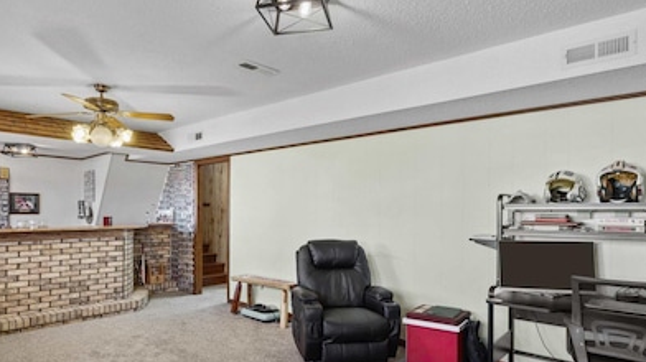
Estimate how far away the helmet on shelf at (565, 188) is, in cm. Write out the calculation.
Edge pixels: (544, 187), (586, 187)
Actual size ≈ 32.7 cm
Apparent size = 586 - 544 = 42 px
Focal length ≈ 440 px
Distance from the camera = focal length * actual size / apparent size = 440 * 32.7 / 42 = 342.6 cm
